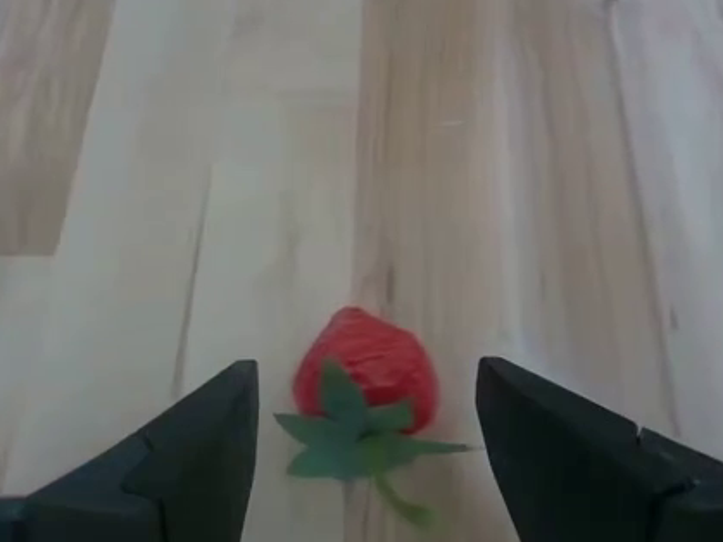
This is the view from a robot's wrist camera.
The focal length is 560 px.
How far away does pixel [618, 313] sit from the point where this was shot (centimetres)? Its depth is about 15.0 cm.
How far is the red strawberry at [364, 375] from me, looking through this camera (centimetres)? I'd estimate 11.6 cm.
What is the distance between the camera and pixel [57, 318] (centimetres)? Roughly 15.3 cm.
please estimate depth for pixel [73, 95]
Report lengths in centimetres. Looks like 18.2 cm.
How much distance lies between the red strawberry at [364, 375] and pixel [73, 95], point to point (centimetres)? Estimated: 14.2 cm.
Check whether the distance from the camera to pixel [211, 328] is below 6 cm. Nope.
